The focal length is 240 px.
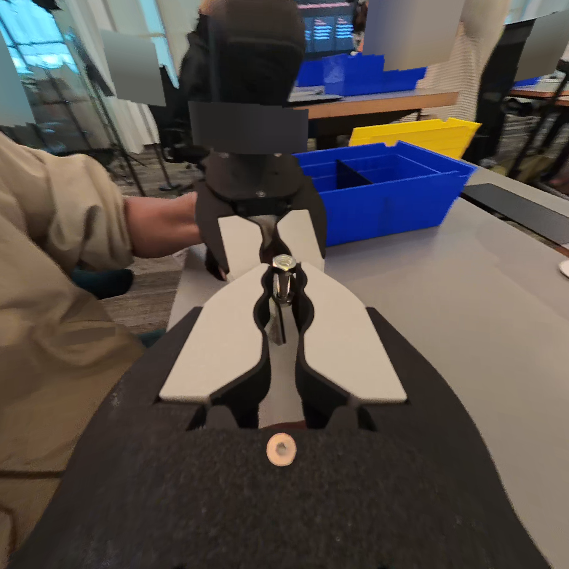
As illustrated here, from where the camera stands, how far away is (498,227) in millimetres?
426

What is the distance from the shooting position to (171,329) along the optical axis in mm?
83

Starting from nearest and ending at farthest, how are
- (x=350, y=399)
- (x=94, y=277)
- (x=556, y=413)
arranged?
(x=350, y=399)
(x=556, y=413)
(x=94, y=277)

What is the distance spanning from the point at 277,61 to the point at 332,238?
0.30 m

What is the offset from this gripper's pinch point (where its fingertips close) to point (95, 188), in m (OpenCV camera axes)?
(-0.254, -0.120, 0.178)

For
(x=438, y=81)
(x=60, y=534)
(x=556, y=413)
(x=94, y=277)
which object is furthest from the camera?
(x=438, y=81)

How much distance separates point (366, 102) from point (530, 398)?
0.77 meters

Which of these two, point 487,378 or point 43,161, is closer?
point 487,378

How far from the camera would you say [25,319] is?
283 millimetres

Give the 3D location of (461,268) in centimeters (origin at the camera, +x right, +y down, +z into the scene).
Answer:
(26.0, -2.3, 35.1)

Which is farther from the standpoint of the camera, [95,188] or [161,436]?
[95,188]

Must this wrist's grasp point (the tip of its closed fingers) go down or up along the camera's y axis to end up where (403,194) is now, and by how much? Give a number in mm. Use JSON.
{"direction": "up", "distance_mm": 129}

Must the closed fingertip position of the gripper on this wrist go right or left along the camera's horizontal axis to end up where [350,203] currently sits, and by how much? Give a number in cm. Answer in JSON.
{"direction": "right", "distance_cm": 9.9}

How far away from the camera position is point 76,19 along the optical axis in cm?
313.9

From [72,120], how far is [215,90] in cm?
462.5

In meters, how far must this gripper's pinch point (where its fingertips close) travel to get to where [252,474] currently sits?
0.11

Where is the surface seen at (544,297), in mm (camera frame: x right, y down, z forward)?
(329, 17, 301)

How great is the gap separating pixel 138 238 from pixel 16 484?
302 mm

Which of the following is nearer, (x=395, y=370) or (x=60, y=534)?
(x=60, y=534)

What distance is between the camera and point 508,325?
274mm

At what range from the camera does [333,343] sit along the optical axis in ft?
0.26

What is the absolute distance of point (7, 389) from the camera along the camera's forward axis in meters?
0.26

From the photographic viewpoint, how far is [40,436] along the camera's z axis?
275 millimetres

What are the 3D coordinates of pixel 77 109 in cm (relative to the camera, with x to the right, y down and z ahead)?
(-284.9, -240.9, 328.0)

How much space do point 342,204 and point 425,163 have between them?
243mm

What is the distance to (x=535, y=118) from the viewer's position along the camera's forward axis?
9.739ft
